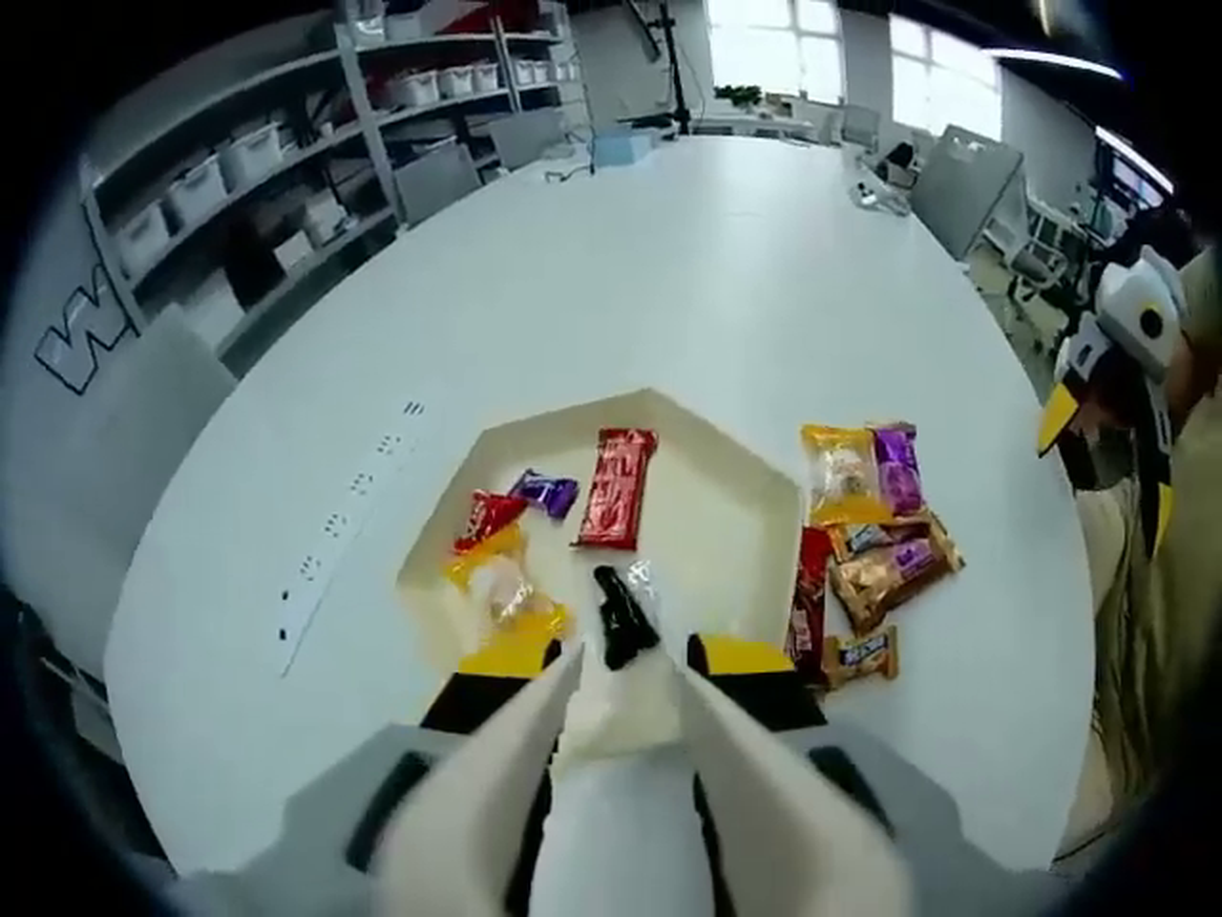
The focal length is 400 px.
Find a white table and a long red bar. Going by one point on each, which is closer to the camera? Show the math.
White table: at (631, 266), depth: about 42.9 cm
Long red bar: at (613, 486), depth: about 22.2 cm
Compare the depths: 22.2 < 42.9
Closer to the camera: long red bar
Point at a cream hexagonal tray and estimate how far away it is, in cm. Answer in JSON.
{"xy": [736, 499], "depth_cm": 21.8}
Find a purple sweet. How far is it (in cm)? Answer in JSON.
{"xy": [545, 493], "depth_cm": 23.1}
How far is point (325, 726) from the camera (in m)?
0.159
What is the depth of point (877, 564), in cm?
17.5
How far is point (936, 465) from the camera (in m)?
0.216
